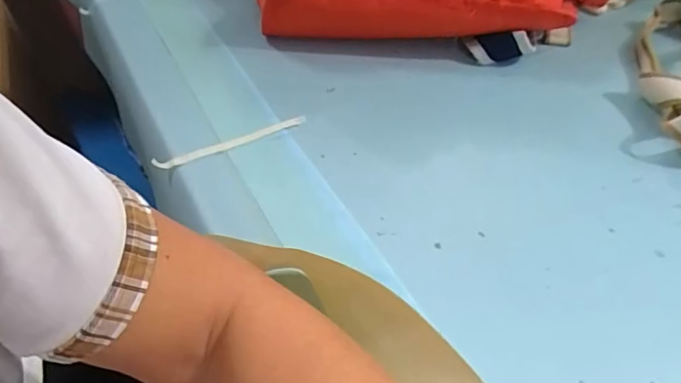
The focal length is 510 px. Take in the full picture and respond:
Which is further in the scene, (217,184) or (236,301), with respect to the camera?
(217,184)

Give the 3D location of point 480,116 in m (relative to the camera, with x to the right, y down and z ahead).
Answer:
(0.126, -0.068, 0.460)

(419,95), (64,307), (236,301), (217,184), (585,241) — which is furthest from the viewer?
(419,95)

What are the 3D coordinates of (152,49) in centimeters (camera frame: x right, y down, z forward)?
(-20.0, -15.2, 54.4)

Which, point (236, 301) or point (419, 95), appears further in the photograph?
point (419, 95)

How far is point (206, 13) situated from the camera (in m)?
0.58

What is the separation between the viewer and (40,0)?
800mm

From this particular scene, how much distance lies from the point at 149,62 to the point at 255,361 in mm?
390

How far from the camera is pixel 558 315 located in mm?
372

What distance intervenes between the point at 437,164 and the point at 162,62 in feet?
1.00

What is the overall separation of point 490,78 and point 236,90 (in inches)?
9.76

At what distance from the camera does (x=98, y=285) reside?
216 millimetres

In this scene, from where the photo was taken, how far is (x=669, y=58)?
1.669ft

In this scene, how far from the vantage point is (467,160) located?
429 mm

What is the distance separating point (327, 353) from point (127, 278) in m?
0.10

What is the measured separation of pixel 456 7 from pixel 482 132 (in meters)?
0.13

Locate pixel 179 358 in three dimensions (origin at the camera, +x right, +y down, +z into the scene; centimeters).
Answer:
(-7.9, 8.2, 25.1)

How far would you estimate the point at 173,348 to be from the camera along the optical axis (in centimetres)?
24.5

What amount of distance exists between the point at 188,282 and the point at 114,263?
0.04 meters

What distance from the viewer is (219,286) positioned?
0.26 meters

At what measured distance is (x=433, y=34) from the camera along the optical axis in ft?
1.75

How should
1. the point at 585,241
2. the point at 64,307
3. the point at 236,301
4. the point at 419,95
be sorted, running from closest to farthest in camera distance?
the point at 64,307 → the point at 236,301 → the point at 585,241 → the point at 419,95

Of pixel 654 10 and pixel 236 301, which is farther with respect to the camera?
pixel 654 10
